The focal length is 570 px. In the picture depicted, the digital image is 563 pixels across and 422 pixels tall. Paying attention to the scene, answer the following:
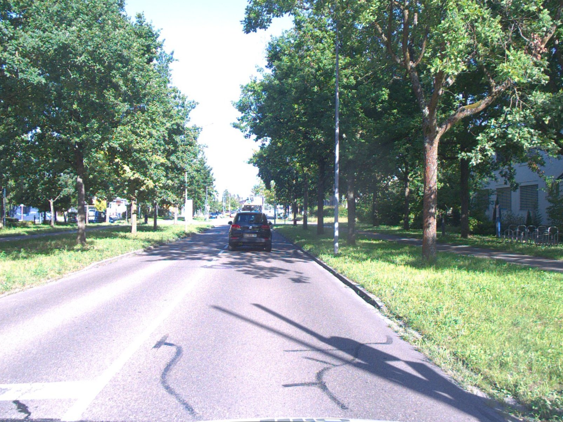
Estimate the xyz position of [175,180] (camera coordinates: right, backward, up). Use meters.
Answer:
(-7.79, -41.81, 2.14)

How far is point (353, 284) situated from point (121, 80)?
721cm

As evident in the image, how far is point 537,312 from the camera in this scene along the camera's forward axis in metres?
8.60

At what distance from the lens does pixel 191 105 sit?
38.7 meters

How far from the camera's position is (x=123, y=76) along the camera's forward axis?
14.0m

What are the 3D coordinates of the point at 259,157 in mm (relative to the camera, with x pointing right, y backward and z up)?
(-1869, -47984, 4365)

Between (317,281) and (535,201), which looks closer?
(317,281)

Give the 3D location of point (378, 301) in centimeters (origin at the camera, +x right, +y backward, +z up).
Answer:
(173, -1014, -154)

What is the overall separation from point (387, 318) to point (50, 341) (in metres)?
4.97

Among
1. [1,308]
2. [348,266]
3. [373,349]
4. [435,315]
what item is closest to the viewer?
[373,349]

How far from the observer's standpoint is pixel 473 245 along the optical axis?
87.9ft

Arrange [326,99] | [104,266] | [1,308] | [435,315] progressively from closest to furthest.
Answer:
[435,315] → [1,308] → [104,266] → [326,99]

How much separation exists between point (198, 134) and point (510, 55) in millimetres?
34690

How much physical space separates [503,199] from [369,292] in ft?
129

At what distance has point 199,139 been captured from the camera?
40676 mm

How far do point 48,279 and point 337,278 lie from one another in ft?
23.7

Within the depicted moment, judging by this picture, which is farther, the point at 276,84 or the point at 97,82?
the point at 276,84

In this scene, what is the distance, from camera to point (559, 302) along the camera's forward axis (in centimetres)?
926

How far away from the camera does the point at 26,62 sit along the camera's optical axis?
14013mm

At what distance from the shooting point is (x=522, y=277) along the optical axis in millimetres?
12557

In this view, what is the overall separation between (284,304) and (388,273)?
4.26 m

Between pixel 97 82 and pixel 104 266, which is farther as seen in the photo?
pixel 104 266

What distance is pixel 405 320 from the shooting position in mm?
8516
